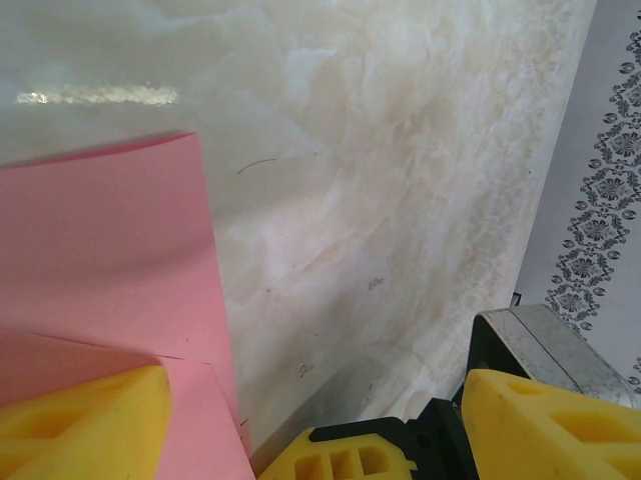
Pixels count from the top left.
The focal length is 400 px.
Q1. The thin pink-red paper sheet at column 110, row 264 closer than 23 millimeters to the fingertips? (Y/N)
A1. N.

